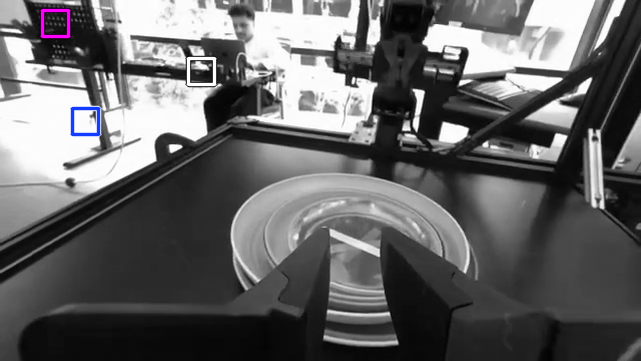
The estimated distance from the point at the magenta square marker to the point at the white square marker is 0.90 metres.
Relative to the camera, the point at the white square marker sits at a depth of 2.01 metres.
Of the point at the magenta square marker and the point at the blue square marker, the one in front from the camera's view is the point at the magenta square marker.
